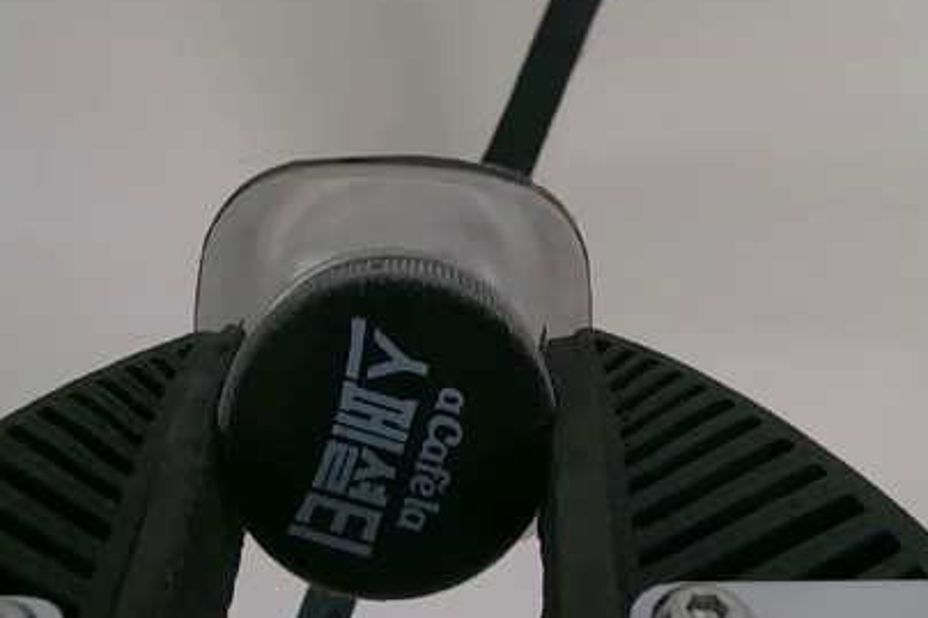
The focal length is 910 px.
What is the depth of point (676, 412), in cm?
9.9
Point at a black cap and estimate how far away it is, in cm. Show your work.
Location: (384, 405)
Edges: (221, 426), (550, 426)
Apparent span = 550 − 221 = 329 px
Actual span ≈ 3.7 cm
Depth = focal length × actual span ÷ apparent span = 910 × 3.7 ÷ 329 = 10.2 cm
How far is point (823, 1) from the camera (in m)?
0.355
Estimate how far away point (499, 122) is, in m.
0.337
